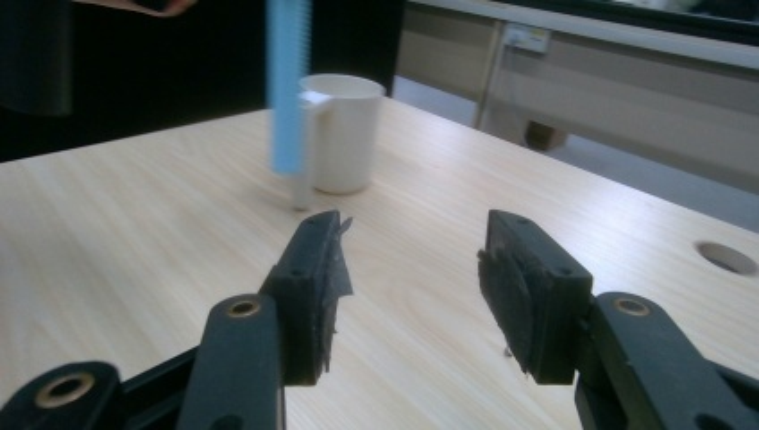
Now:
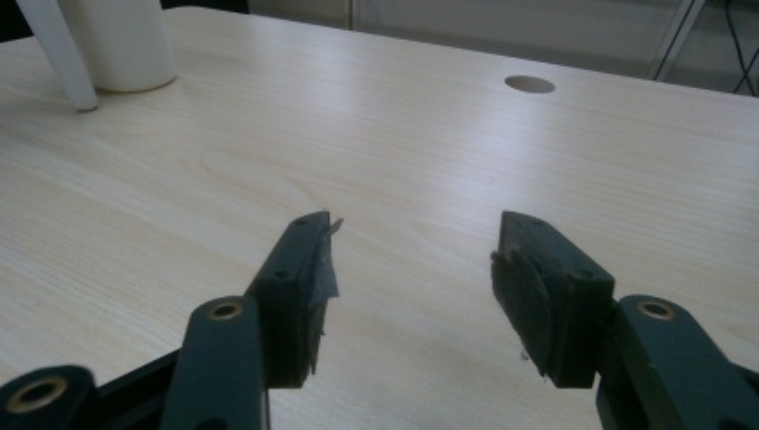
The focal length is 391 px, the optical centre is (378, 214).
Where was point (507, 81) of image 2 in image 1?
[698, 247]
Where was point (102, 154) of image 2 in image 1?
hidden
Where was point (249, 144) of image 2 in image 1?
[447, 285]
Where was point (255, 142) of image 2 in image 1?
[451, 284]
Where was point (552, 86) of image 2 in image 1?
[752, 264]
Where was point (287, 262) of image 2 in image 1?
on the gripper
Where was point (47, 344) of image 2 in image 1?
out of view
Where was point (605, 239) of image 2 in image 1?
out of view
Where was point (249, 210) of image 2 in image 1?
[459, 378]
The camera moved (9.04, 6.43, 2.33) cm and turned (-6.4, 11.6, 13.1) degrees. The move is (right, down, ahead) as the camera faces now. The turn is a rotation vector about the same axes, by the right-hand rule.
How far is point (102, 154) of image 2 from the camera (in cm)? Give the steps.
In image 1: hidden, so can't triangulate
Depth ≈ 26.0 cm
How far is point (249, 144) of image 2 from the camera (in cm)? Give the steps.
In image 1: (447, 285)
Lens distortion: small
Corrected for the turn = (447, 285) rotated by (6.4, -11.6, -13.1) degrees = (376, 232)
Shift in x = 376 - 249 = 127 px
Pixels from centre = 376 - 378 = -2 px
Depth = (focal length × move right - pixels from centre × move ahead) / shift = (391 × 9.04 - (-2) × 2.33) / 127 = (3534.64 - (-4.66)) / 127 = 3539.3 / 127 = 27.9 cm
